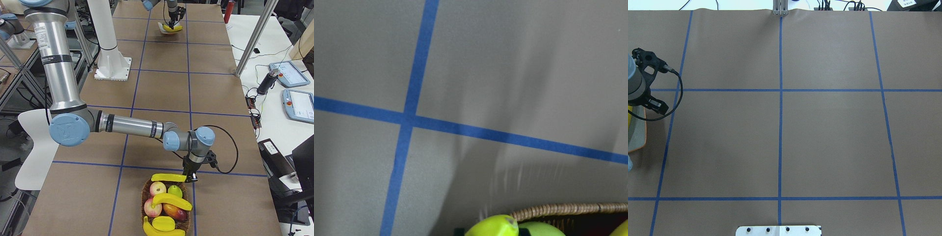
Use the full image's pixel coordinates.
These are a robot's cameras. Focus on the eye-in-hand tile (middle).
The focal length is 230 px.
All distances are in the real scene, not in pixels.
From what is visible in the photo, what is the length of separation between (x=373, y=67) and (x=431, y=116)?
0.06m

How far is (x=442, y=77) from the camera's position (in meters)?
0.19

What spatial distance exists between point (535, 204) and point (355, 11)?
9.19 inches

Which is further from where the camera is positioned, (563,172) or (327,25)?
(563,172)

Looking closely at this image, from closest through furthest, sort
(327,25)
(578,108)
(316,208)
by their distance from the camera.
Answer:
1. (327,25)
2. (316,208)
3. (578,108)

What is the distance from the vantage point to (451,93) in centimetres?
19.1

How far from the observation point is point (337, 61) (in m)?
0.17

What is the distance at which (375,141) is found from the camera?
0.18 meters

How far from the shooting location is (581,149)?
9.15 inches

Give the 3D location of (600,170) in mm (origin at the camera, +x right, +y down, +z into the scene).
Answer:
(140, 57, 243)

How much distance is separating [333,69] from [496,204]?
0.18 metres

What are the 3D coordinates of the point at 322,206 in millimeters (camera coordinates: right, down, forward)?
(-122, 74, 186)

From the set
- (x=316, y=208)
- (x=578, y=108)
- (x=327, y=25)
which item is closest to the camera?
(x=327, y=25)

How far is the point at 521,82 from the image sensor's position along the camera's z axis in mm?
203

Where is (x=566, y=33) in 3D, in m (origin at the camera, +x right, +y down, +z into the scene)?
(0.086, -0.075, 0.203)

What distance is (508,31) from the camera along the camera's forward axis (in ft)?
0.63

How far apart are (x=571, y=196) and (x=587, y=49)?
150 mm

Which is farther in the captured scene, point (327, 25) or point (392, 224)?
point (392, 224)

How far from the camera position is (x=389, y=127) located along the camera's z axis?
0.18 metres

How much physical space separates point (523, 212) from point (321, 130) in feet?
0.56

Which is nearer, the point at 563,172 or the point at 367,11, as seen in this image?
the point at 367,11

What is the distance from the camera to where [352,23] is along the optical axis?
164 millimetres

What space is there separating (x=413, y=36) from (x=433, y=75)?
33mm
